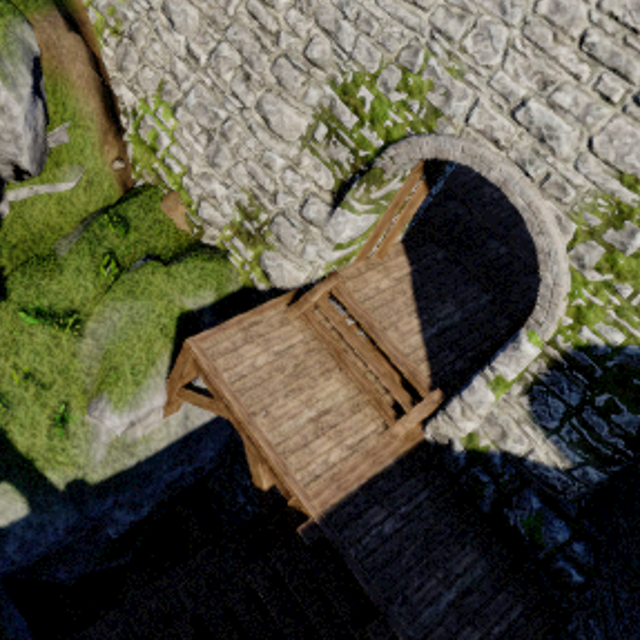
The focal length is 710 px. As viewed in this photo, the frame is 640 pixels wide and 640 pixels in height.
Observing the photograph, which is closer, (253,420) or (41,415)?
(253,420)

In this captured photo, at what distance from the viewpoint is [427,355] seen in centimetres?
1227

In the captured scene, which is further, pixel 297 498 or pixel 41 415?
pixel 41 415

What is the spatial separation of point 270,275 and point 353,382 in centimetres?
237

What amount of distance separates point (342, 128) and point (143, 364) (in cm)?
512

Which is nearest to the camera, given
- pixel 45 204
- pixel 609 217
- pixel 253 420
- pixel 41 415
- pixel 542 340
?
pixel 609 217

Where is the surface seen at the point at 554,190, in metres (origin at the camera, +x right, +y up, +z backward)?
(2.81, 1.64, -9.08)

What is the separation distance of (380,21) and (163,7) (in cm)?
443

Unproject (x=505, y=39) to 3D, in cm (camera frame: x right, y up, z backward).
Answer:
(222, 344, -866)

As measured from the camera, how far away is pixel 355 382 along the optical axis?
11.9 metres

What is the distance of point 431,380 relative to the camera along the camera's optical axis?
1200 cm

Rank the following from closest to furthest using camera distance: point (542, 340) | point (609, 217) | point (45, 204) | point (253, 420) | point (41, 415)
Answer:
point (609, 217)
point (542, 340)
point (253, 420)
point (41, 415)
point (45, 204)

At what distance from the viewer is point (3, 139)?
10.9 m

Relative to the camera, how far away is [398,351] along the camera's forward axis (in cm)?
1204

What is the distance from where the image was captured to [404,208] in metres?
12.2

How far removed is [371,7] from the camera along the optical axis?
9743 mm

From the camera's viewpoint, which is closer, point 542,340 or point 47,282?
point 542,340

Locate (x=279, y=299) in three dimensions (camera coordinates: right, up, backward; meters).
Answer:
(-0.73, 0.40, -12.41)

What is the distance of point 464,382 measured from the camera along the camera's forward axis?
40.0 ft

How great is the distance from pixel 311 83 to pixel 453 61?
2531 millimetres

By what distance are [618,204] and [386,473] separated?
5.12 m

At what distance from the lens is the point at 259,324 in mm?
11993

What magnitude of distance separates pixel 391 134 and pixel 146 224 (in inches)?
199
